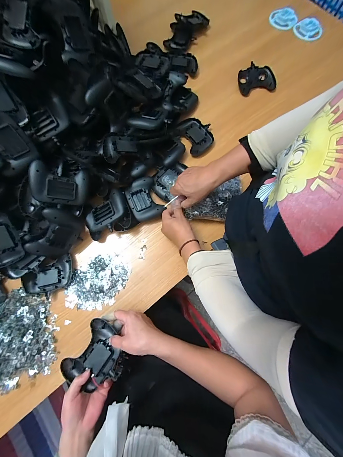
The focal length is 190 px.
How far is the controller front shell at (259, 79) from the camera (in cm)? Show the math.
Edges: (237, 80), (276, 81)
True size ≈ 13.2 cm
Size in the image = √((276 − 237)² + (81 − 80)²) = 39 px
Depth = focal length × true size / size in the image = 190 × 13.2 / 39 = 64.3 cm
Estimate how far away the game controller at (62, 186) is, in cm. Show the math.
Edges: (28, 178), (88, 192)
True size ≈ 14.7 cm
Size in the image = √((88 − 28)² + (192 − 178)²) = 62 px
Depth = focal length × true size / size in the image = 190 × 14.7 / 62 = 45.0 cm
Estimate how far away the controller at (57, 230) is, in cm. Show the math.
Edges: (64, 210), (39, 256)
True size ≈ 12.6 cm
Size in the image = √((64 − 39)² + (256 − 210)²) = 52 px
Depth = focal length × true size / size in the image = 190 × 12.6 / 52 = 46.0 cm
